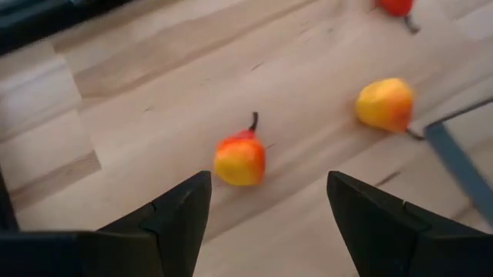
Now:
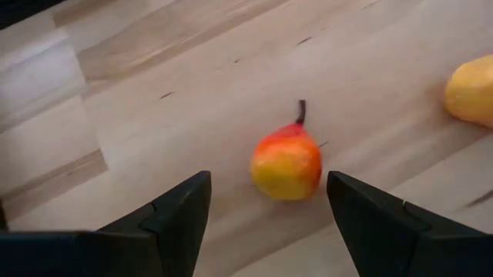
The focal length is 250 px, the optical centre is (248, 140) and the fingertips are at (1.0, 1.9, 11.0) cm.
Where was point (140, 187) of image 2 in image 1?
[129, 181]
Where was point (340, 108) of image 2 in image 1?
[283, 118]
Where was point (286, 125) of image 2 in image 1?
[242, 131]
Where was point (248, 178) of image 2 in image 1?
[214, 172]
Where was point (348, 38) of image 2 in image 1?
[291, 64]
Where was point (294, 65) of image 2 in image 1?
[250, 85]
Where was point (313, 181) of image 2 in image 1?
[260, 171]
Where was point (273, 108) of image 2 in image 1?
[233, 118]
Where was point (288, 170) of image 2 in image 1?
[243, 163]
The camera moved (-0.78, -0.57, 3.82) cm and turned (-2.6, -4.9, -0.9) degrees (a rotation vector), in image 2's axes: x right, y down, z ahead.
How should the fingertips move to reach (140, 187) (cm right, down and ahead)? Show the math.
Same point in image 1: (129, 181)
Lens distortion: small
Corrected for the turn = (129, 181) rotated by (2.6, 4.9, 0.9) degrees = (154, 167)
Shift in y = 167 - 187 = -20 px
Pixels from centre = 167 - 140 = 27 px
Depth = (focal length * move down - pixels from centre * move ahead) / shift = (250 * (-0.57) - 27 * 3.82) / (-20) = (-142.5 - 103.14) / (-20) = -245.64 / (-20) = 12.3 cm
Right of the camera = (x - centre x) * depth / focal length = (140 - 248) * 12.3 / 250 = -5.3 cm
Down from the camera = (y - centre y) * depth / focal length = (187 - 140) * 12.3 / 250 = 2.3 cm
Offset = (right, down, depth) - fingertips = (-5.3, 2.3, 12.3) - (1.0, 1.9, 11.0) = (-6.3, 0.4, 1.3) cm
Between the fingers? no
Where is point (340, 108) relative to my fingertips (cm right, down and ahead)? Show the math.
Same point in image 1: (283, 118)
Lens distortion: small
Corrected for the turn = (283, 118) rotated by (2.6, 4.9, 0.9) degrees = (306, 107)
Shift in x = 306 - 340 = -34 px
Pixels from centre = 306 - 248 = 58 px
Depth = (focal length * move right - pixels from centre * move ahead) / shift = (250 * (-0.78) - 58 * 3.82) / (-34) = (-195 - 221.56) / (-34) = -416.56 / (-34) = 12.3 cm
Right of the camera = (x - centre x) * depth / focal length = (340 - 248) * 12.3 / 250 = 4.5 cm
Down from the camera = (y - centre y) * depth / focal length = (108 - 140) * 12.3 / 250 = -1.6 cm
Offset = (right, down, depth) - fingertips = (4.5, -1.6, 12.3) - (1.0, 1.9, 11.0) = (3.5, -3.5, 1.3) cm
Between the fingers? no
